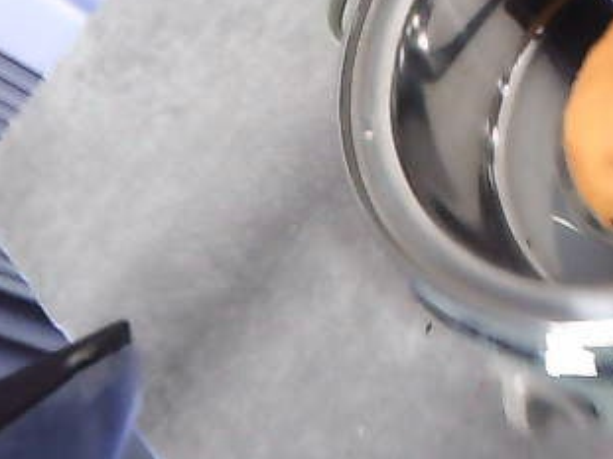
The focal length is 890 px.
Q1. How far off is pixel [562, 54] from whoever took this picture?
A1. Approx. 387 millimeters

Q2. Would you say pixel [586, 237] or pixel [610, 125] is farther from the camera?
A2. Pixel [586, 237]

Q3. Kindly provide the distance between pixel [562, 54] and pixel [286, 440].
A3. Approx. 243 millimeters

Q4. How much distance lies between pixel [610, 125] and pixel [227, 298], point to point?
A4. Approx. 303 millimeters

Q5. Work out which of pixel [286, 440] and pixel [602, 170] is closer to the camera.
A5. Pixel [602, 170]

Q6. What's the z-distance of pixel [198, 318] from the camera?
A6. Approx. 558 millimeters

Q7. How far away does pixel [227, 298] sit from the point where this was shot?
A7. Approx. 549 millimeters

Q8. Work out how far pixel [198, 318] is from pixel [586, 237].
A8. Approx. 271 millimeters

